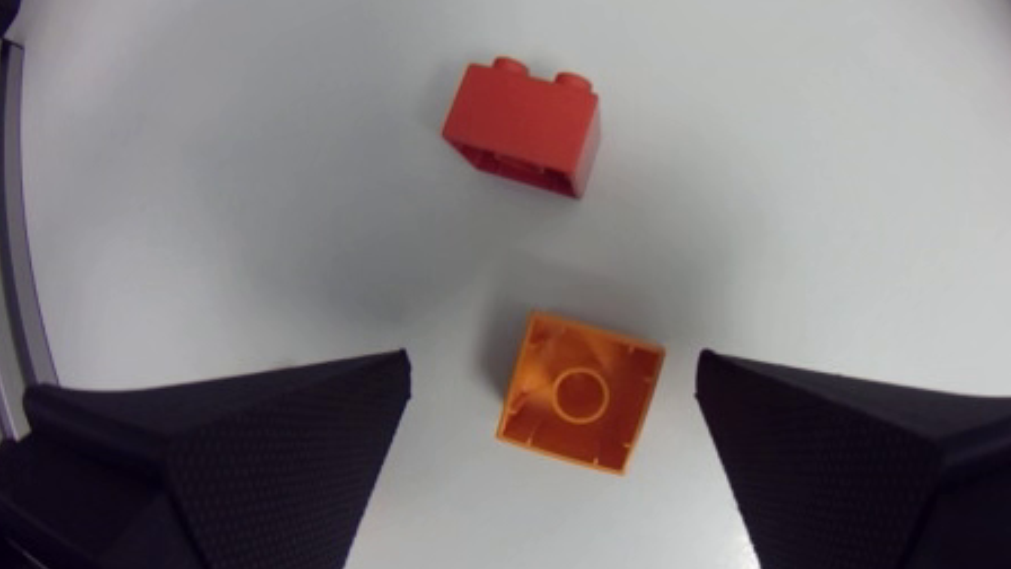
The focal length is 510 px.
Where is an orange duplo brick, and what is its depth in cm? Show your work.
Location: (587, 369)
Opposite edges: (512, 374), (647, 412)
Size in the image = sqrt((647 - 512)^2 + (412 - 374)^2) = 140 px
Physical size: about 3.2 cm
Depth = focal length * physical size / size in the image = 510 * 3.2 / 140 = 11.7 cm
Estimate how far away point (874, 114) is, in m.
0.134
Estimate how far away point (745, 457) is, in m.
0.084
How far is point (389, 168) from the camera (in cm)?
14.6
